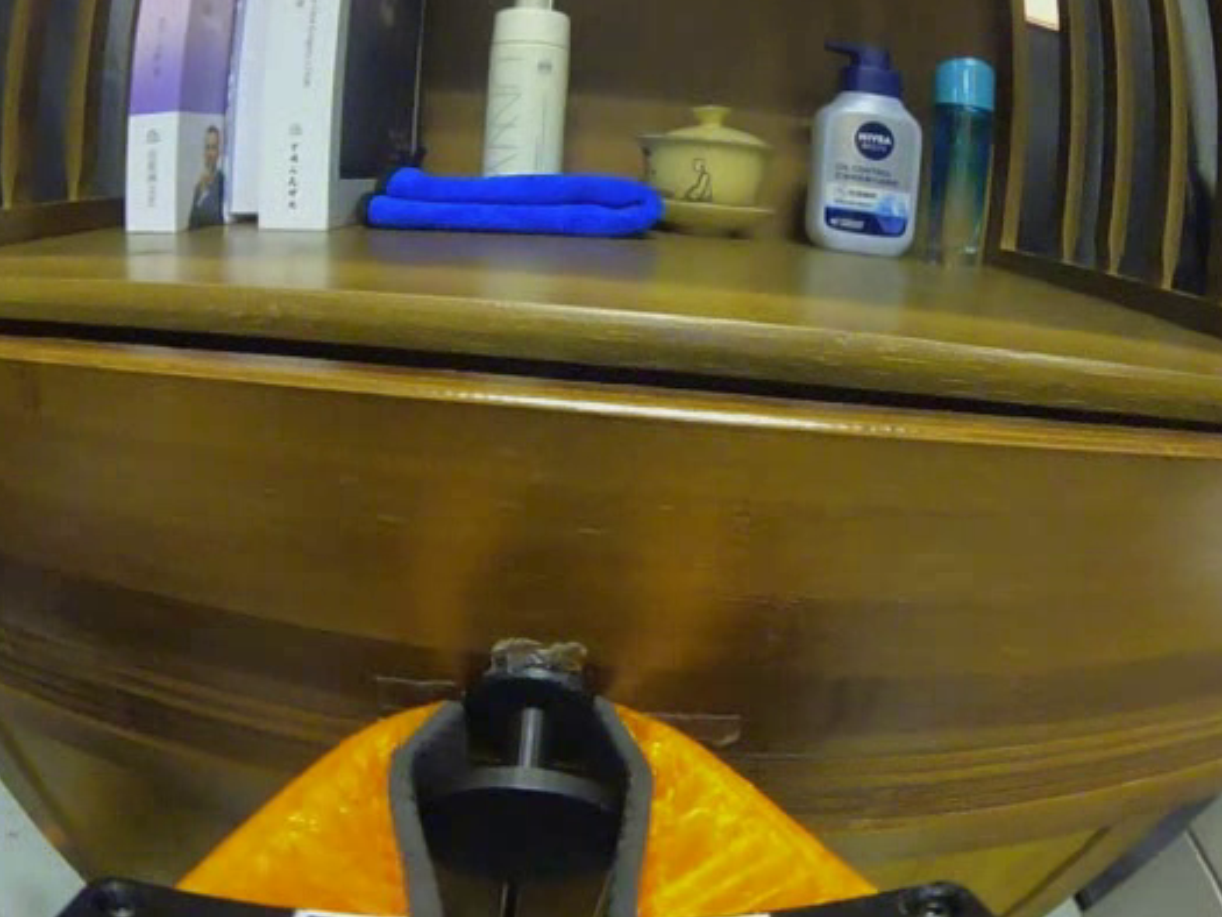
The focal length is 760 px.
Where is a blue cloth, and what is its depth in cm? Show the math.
Pixel: (515, 194)
Edges: (371, 199), (662, 207)
Apparent size = sqrt((662 - 371)**2 + (207 - 199)**2) = 291 px
Actual size ~ 13.2 cm
Depth = focal length * actual size / apparent size = 760 * 13.2 / 291 = 34.5 cm
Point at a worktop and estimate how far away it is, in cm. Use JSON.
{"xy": [620, 317], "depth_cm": 15.9}
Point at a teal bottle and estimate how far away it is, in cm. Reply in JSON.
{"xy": [962, 154], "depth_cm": 35.7}
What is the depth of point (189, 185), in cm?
30.7
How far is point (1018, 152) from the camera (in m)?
0.402
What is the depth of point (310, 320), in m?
0.163
